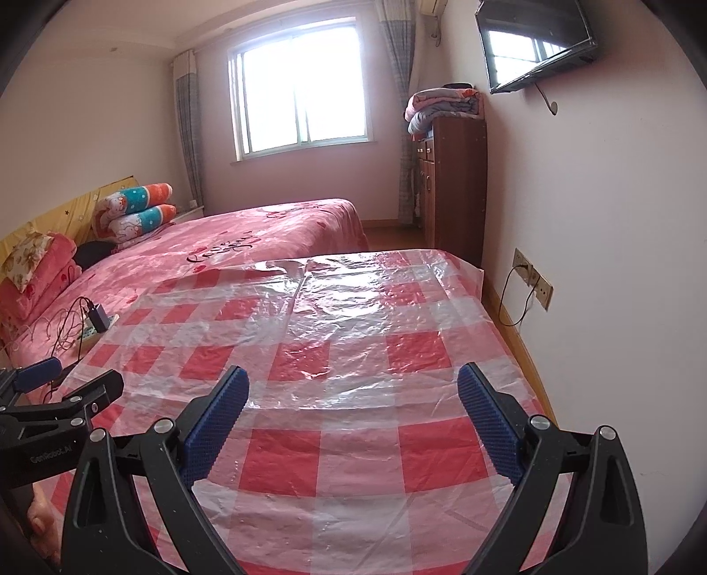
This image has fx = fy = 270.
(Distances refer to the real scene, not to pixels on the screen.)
Prompt: Distance from the point at [201, 162] to the point at [497, 244]?
Response: 9.9 ft.

Prompt: Please report the distance between the lens and the point at [553, 400].
Response: 2.2 ft.

Prompt: Checking: how far is the point at [365, 143] from my camera right now?
Response: 7.5 ft.

Prompt: Is the point at [207, 235] more distant from the camera than 2.7 ft?
Response: Yes.

